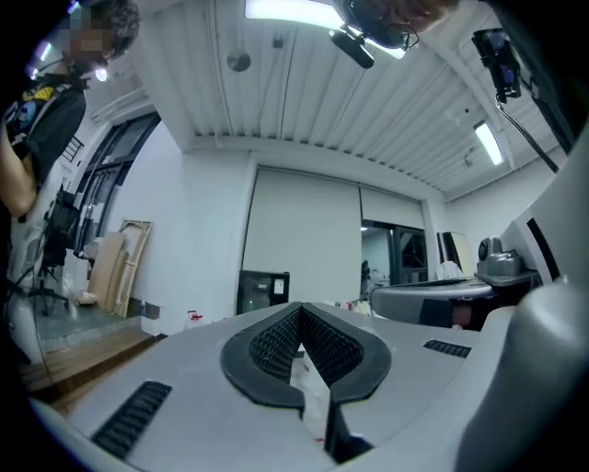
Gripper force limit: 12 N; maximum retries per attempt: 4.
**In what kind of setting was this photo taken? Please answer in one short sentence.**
The photo was taken indoors, in a white-walled room with a ribbed ceiling and strip lights.

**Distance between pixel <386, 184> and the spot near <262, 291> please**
2.71m

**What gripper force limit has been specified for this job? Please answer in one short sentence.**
The specified gripper force limit is 12 N.

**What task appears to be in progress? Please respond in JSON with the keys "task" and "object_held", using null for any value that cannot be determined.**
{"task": null, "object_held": null}

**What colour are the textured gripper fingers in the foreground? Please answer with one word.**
Black

